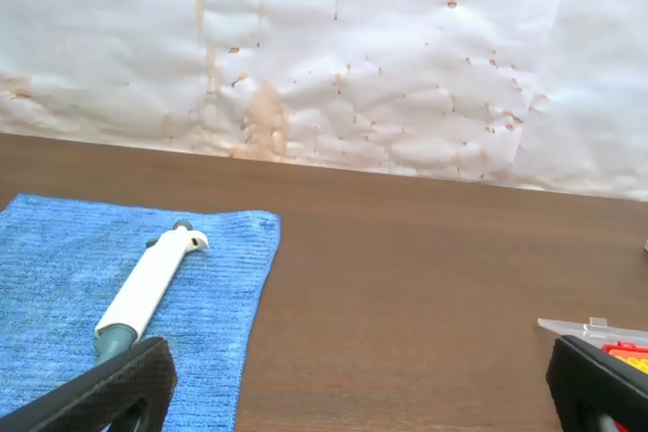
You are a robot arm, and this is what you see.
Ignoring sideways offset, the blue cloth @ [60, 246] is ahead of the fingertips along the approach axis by 22.9 centimeters.
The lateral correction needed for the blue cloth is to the left.
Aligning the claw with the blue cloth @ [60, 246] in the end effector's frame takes 29.6 centimeters to the left and 11.6 centimeters down.
